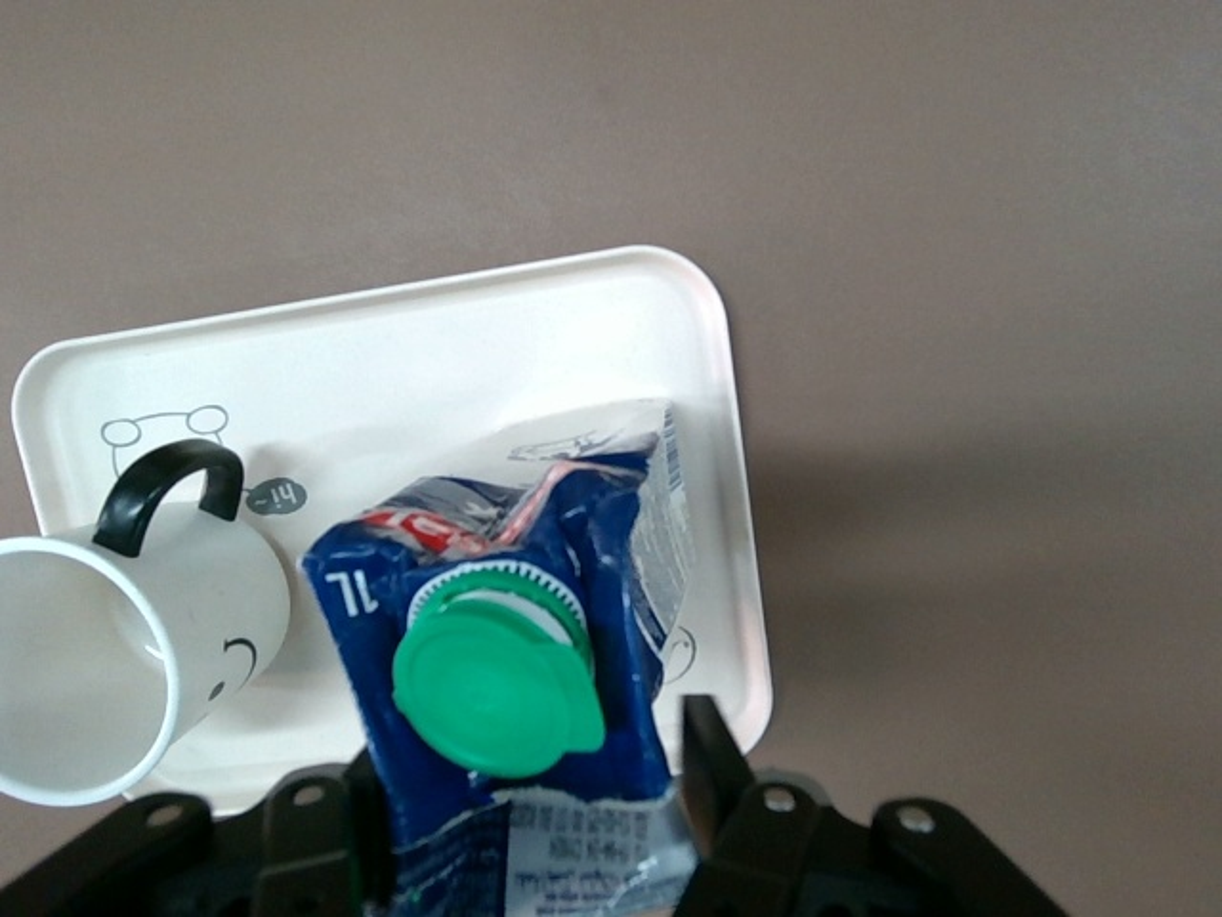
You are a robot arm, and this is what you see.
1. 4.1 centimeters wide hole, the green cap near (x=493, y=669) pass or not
Yep.
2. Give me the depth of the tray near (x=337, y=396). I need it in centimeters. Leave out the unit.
31.2
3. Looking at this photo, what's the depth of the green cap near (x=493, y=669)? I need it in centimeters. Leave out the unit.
9.6
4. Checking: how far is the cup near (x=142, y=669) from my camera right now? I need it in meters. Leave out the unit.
0.304
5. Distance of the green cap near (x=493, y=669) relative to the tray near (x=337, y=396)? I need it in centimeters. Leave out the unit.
24.5
